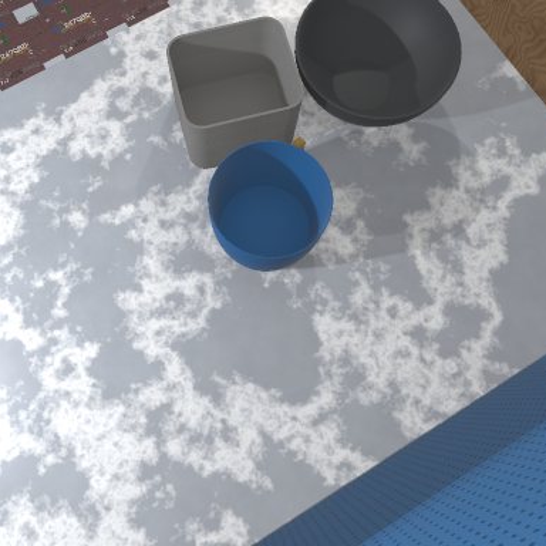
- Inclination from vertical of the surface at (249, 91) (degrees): 90
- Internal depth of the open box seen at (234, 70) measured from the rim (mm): 116
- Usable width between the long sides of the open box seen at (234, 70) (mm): 133
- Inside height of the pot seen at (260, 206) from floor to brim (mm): 111
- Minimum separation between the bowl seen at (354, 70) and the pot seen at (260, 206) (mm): 86
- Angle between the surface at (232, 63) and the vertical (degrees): 0
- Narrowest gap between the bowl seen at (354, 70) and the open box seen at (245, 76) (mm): 10
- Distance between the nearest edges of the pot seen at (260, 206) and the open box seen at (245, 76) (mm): 33
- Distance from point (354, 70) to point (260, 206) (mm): 267
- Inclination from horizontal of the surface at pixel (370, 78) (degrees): 0
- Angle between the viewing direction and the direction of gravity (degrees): 15
